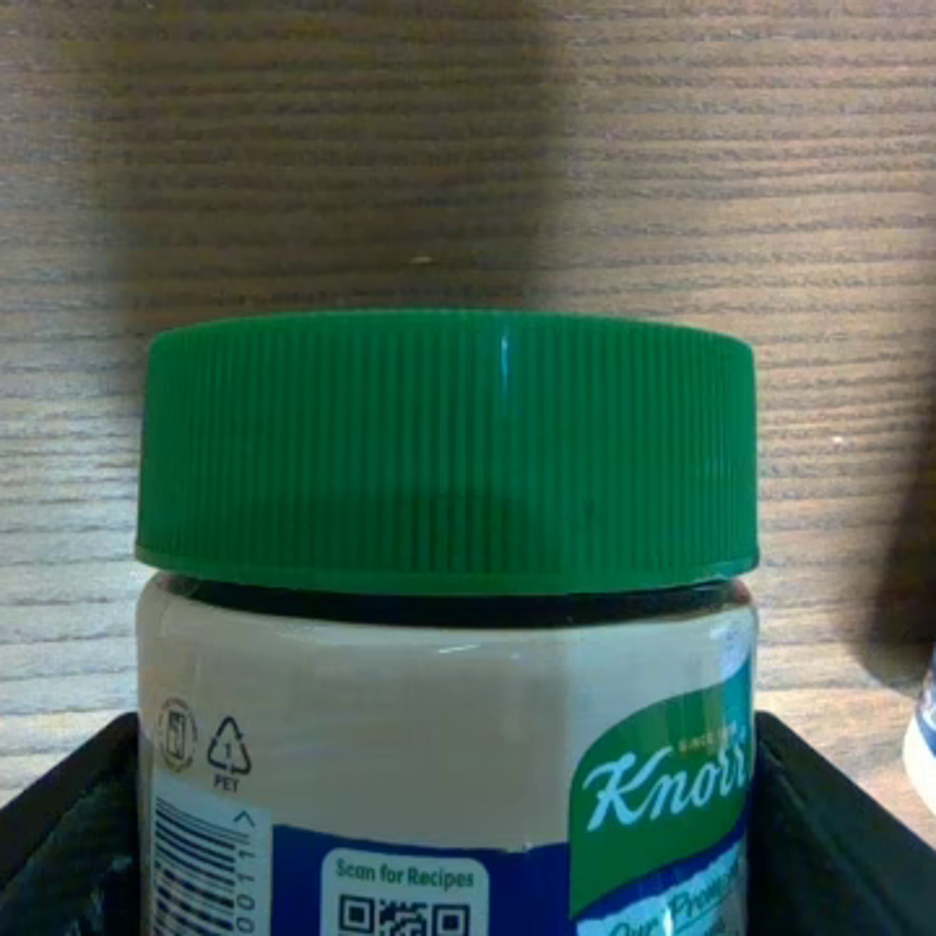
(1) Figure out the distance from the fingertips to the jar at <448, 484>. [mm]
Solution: 45 mm
